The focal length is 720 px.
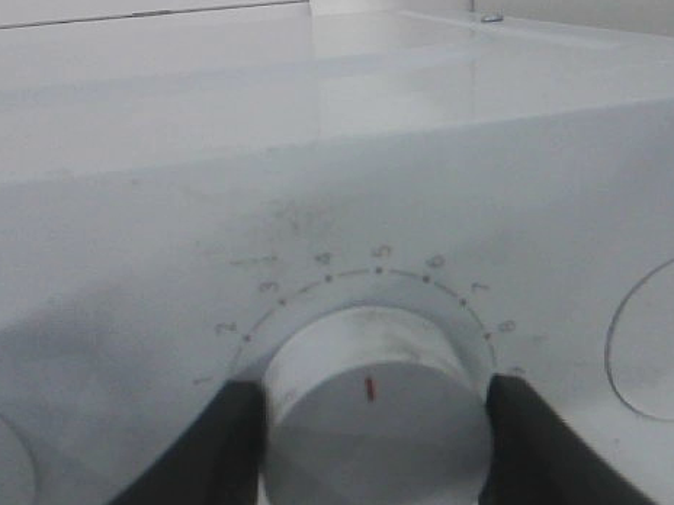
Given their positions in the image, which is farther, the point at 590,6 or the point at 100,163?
the point at 590,6

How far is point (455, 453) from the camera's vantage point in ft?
0.366

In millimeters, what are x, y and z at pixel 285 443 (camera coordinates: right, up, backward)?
(-8, -28, -108)

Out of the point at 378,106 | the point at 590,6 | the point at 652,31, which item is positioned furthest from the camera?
the point at 590,6

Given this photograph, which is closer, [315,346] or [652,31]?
[315,346]

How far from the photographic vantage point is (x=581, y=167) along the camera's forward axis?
0.120 metres

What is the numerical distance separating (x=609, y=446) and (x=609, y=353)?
0.021m

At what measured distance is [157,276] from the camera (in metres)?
0.114

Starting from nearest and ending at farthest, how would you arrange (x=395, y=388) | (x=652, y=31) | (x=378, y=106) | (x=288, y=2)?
(x=395, y=388)
(x=378, y=106)
(x=652, y=31)
(x=288, y=2)

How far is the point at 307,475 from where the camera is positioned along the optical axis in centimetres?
11.0

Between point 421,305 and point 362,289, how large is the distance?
0.036 feet

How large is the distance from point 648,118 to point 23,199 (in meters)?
0.099

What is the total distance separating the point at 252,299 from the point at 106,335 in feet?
0.076

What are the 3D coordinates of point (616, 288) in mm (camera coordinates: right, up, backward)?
(50, -6, -128)

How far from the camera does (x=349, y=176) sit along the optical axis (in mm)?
114

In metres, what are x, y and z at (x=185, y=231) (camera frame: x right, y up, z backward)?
(-0.023, 0.003, -0.113)

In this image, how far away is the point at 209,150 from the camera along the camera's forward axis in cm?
11.3

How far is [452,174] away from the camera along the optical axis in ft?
0.382

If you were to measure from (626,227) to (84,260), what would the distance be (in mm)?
89

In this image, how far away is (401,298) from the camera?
12.2cm

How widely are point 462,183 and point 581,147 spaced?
0.069ft

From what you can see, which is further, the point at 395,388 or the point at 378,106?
the point at 378,106

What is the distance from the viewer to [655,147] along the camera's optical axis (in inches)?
4.75
